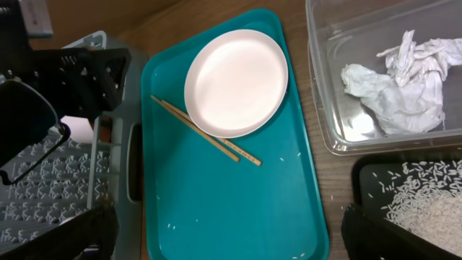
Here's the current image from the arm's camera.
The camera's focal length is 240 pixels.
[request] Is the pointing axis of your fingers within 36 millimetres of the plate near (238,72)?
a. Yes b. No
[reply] a
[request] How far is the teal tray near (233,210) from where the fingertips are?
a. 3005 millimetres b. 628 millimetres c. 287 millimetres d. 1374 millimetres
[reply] c
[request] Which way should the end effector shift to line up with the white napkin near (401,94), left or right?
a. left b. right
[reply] b
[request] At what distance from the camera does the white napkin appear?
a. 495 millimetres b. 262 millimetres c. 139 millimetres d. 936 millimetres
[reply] b
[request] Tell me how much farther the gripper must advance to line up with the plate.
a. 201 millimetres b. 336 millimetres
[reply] b
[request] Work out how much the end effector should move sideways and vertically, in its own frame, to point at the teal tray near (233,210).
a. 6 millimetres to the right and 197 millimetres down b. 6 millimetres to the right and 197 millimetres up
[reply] a
